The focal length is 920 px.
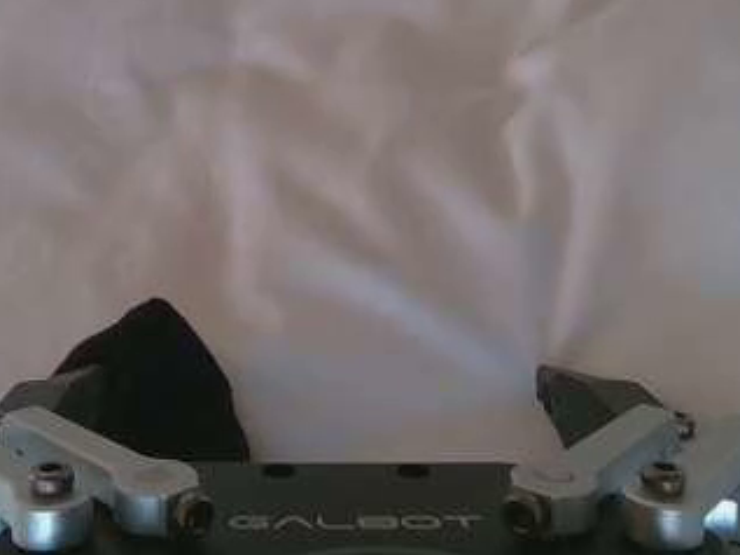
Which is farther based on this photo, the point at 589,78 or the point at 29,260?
the point at 29,260

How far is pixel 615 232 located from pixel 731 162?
0.095 ft

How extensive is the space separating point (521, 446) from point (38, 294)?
0.192 meters

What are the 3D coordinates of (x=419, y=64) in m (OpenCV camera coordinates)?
(0.016, -0.072, 0.306)

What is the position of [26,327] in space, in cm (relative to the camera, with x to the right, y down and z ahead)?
(-11.6, 1.7, 30.2)

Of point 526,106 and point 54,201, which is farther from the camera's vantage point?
point 54,201

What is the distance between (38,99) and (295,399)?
24.9 cm

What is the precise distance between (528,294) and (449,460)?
0.139ft

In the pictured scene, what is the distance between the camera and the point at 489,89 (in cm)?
27.6

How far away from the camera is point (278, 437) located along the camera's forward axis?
223mm

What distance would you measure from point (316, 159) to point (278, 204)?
0.065 feet

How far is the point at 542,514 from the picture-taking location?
126mm

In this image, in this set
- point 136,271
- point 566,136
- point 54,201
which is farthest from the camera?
point 54,201

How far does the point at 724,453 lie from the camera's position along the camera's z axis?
0.142m

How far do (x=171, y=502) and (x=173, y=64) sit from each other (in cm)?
29.2

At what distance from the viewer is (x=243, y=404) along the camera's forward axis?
9.32 inches

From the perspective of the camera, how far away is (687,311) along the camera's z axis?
0.189m

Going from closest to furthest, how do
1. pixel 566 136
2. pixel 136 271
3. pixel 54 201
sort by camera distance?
pixel 566 136, pixel 136 271, pixel 54 201

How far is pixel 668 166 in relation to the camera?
21.5 centimetres

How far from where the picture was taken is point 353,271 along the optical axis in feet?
0.818

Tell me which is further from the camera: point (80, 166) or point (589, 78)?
point (80, 166)

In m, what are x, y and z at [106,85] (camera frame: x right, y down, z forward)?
(-0.117, -0.085, 0.392)

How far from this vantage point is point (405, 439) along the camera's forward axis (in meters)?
0.206
